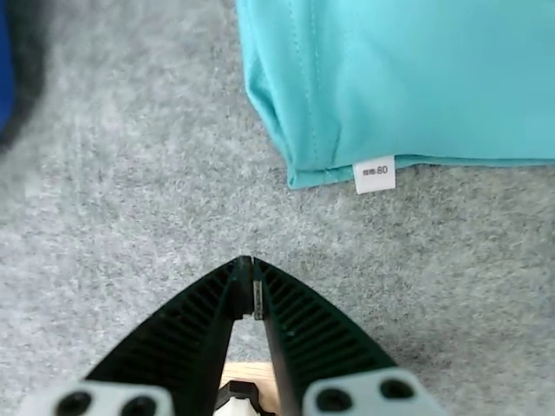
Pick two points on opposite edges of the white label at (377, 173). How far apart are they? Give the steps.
Physical size: about 1.6 cm
Opposite edges: (353, 178), (395, 171)
Size in pixels = sqrt((395 - 353)^2 + (178 - 171)^2) = 43 px
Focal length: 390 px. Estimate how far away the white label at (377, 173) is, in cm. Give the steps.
Depth = focal length * physical size / size in pixels = 390 * 1.6 / 43 = 14.5 cm
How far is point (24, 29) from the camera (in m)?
0.131
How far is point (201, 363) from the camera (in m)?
0.086
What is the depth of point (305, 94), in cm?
12.1
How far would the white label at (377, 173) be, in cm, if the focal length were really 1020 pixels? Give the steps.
Depth = focal length * physical size / size in pixels = 1020 * 1.6 / 43 = 38.0 cm
